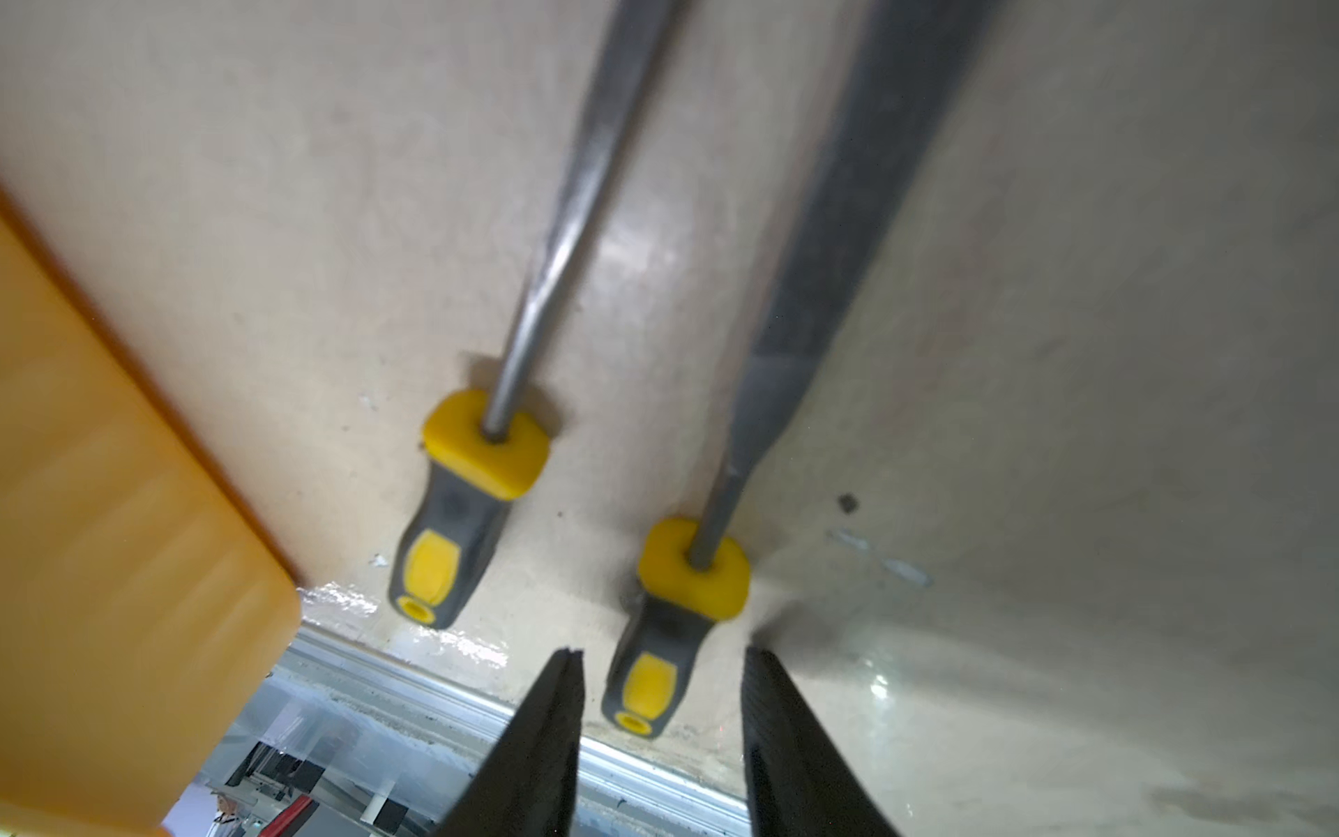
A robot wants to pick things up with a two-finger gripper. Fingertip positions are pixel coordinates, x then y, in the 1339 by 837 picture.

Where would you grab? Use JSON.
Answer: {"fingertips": [[590, 560], [820, 612]]}

